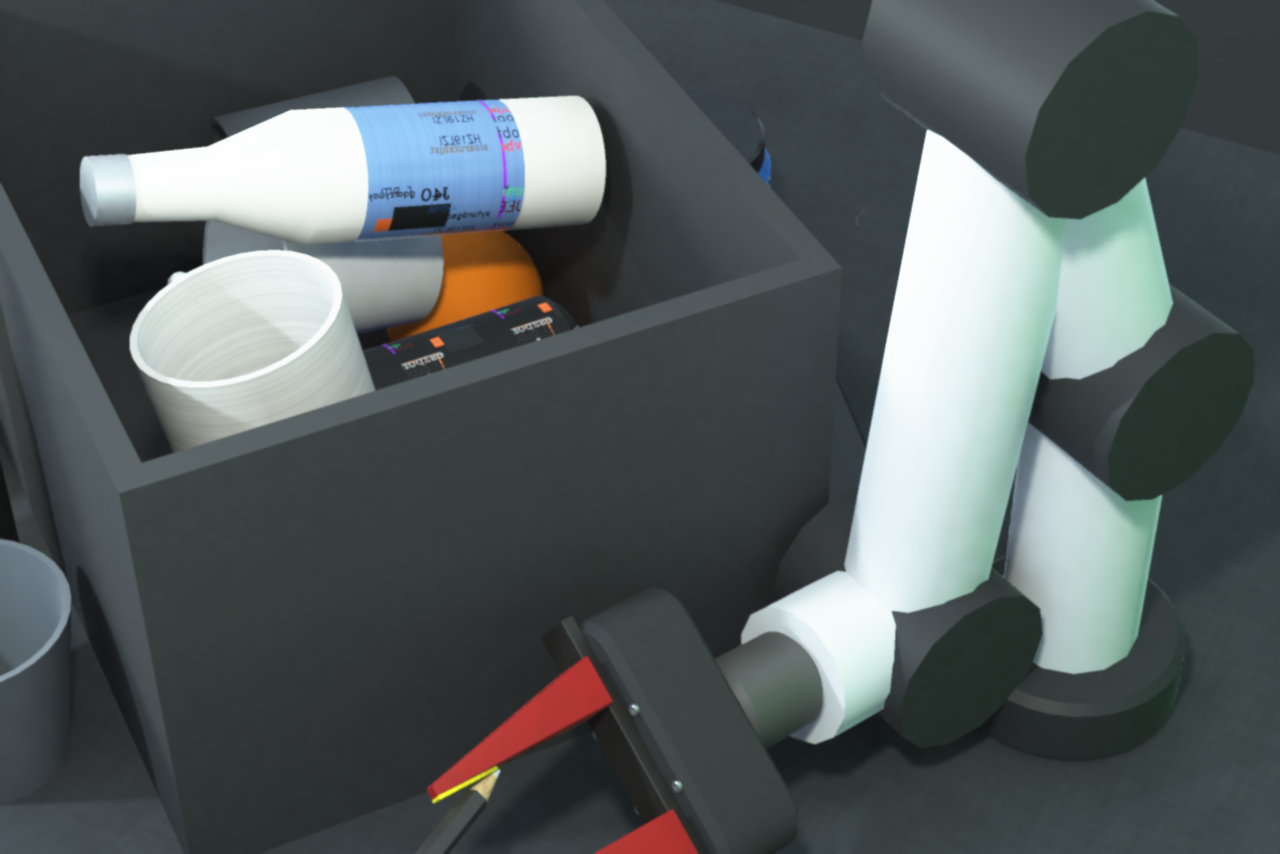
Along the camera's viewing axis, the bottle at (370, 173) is 110.9 cm out.
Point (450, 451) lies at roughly 97.9 cm from the camera.
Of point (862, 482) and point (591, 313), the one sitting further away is point (591, 313).
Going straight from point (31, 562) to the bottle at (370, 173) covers 22.3 cm.
